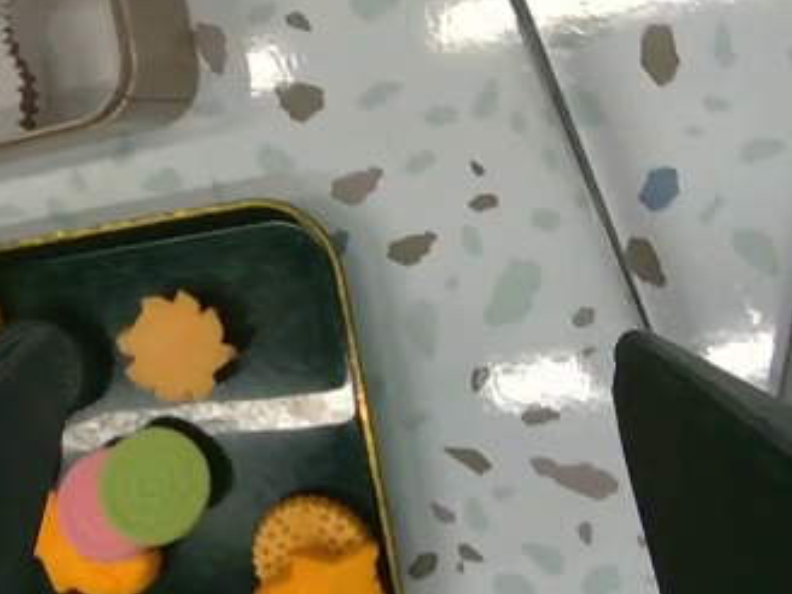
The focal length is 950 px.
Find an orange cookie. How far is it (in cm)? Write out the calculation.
Position in the image: (175, 346)
Edges: (137, 322), (216, 373)
Span in the image = sqrt((216 - 137)^2 + (373 - 322)^2) = 94 px
True span ≈ 3.6 cm
Depth = focal length * true span / span in the image = 950 * 3.6 / 94 = 36.4 cm
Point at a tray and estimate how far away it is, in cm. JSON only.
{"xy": [288, 418], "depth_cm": 36.7}
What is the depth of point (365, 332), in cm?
35.9
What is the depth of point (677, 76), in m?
0.320
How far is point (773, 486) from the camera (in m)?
0.097
